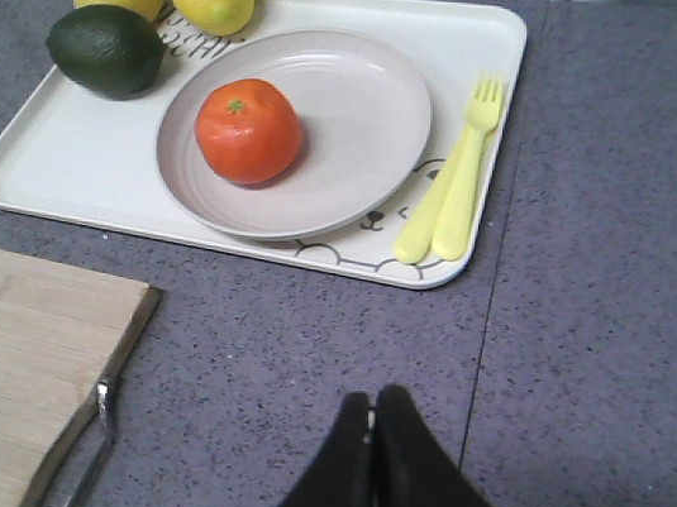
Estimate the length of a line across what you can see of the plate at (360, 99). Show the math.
Physical size ≈ 19.9 cm
Edges: (160, 168), (430, 101)
Size in the image = √((430 - 160)² + (168 - 101)²) = 278 px
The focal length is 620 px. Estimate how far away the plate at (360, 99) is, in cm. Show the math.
Depth = focal length × physical size / size in the image = 620 × 19.9 / 278 = 44.4 cm
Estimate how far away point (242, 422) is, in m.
0.361
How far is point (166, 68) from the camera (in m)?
0.530
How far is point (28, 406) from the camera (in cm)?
36.2
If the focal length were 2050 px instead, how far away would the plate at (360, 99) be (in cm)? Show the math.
Depth = focal length × physical size / size in the image = 2050 × 19.9 / 278 = 146.7 cm
